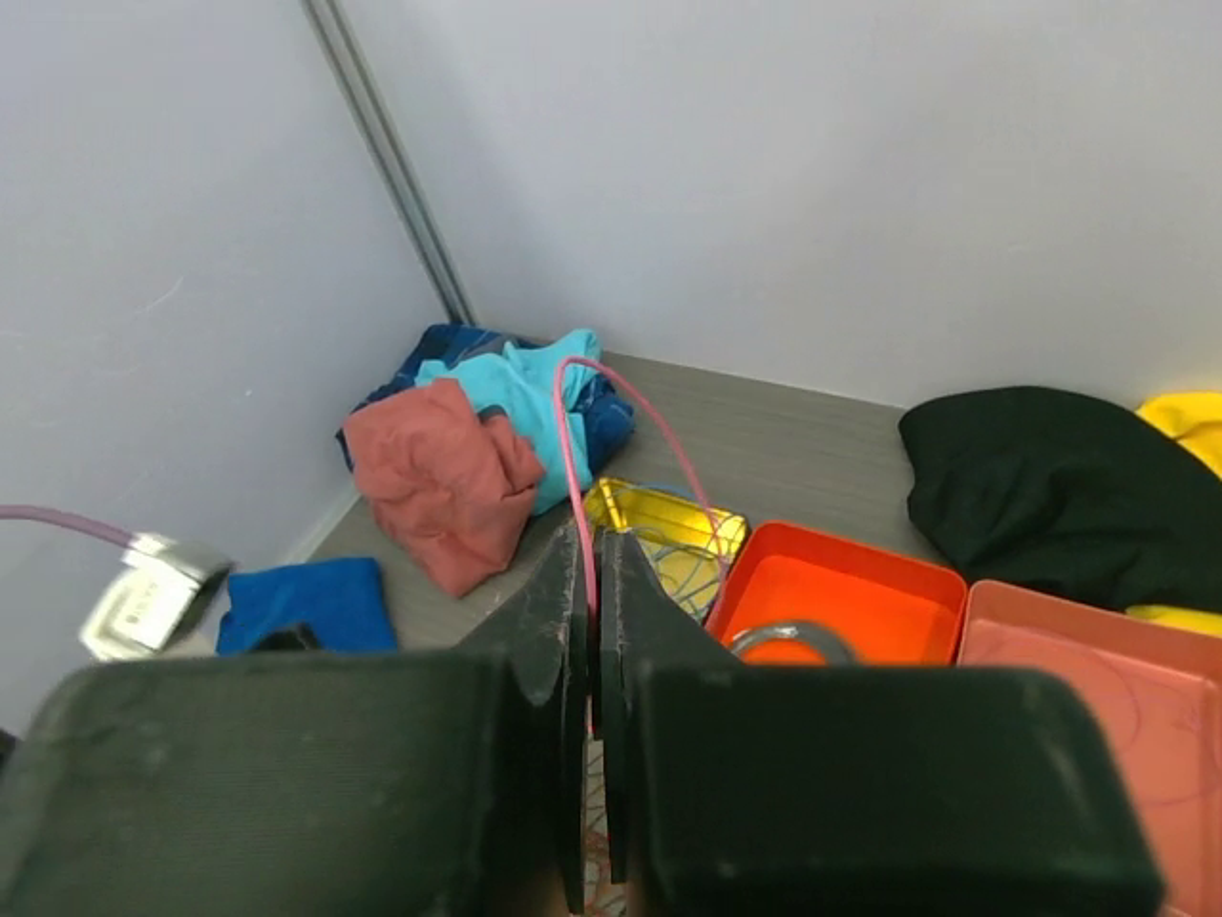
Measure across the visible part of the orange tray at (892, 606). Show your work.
Actual size ~ 19.7 cm
Edge pixels: (730, 580), (963, 610)
Size in pixels = sqrt((963 - 730)**2 + (610 - 580)**2) = 235 px
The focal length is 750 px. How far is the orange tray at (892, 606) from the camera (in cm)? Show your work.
Distance = focal length * actual size / size in pixels = 750 * 19.7 / 235 = 62.9 cm
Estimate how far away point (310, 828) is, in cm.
3.0
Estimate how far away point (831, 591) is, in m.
0.678
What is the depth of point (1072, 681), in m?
0.580
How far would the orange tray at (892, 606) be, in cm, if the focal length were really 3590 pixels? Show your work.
Distance = focal length * actual size / size in pixels = 3590 * 19.7 / 235 = 300.9 cm
